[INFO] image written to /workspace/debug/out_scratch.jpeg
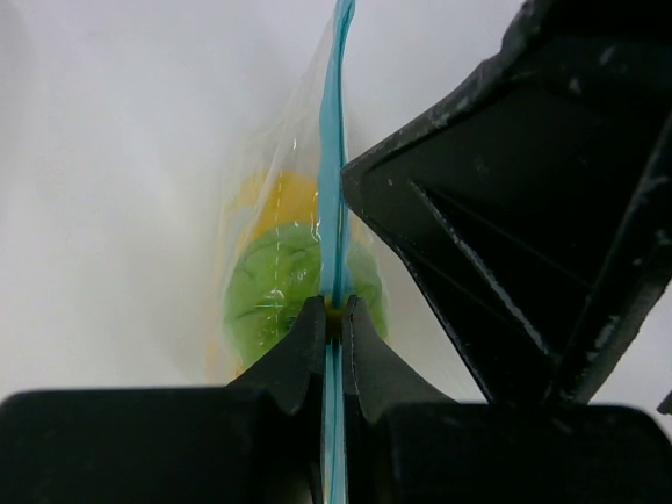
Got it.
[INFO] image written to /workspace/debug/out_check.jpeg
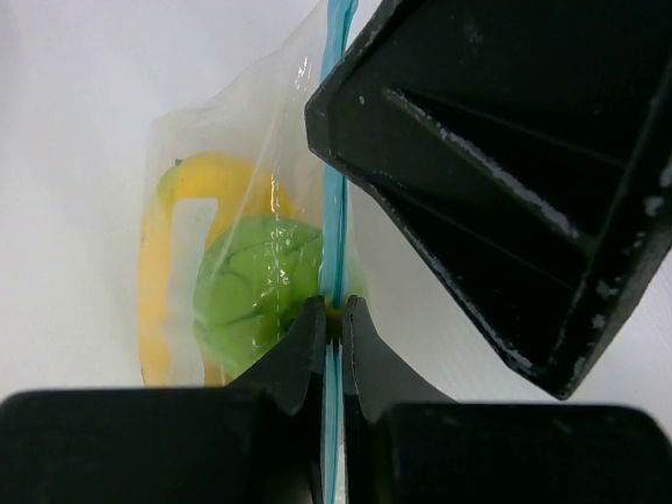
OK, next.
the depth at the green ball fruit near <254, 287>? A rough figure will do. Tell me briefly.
Approximately 152 mm.

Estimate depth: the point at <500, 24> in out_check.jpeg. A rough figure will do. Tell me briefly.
Estimated at 62 mm.

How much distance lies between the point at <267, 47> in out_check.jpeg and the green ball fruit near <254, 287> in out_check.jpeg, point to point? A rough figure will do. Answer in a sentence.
It's about 211 mm.

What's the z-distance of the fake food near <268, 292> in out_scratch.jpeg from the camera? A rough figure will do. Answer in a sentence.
I'd say 156 mm.

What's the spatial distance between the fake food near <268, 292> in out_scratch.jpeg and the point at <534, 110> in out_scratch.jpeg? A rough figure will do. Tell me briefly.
111 mm or so.

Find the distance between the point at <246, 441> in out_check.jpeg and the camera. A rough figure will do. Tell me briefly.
Approximately 34 mm.

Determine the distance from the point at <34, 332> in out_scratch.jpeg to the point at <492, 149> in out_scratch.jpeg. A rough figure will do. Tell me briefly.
About 333 mm.

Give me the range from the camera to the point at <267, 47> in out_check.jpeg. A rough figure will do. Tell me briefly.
300 mm.

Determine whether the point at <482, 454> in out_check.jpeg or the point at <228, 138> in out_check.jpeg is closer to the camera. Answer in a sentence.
The point at <482, 454> in out_check.jpeg is the nearer one.

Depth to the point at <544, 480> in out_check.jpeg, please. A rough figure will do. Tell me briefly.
Looks like 30 mm.

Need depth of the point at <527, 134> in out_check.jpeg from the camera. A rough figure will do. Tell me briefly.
Roughly 64 mm.

